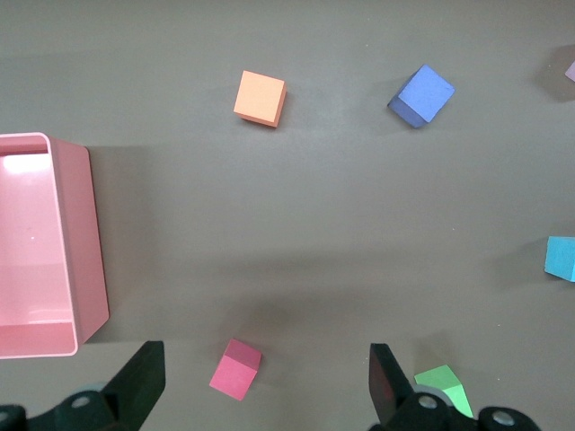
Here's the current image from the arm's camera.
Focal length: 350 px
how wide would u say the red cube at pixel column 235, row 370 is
0.06 metres

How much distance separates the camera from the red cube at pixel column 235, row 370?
0.54 metres

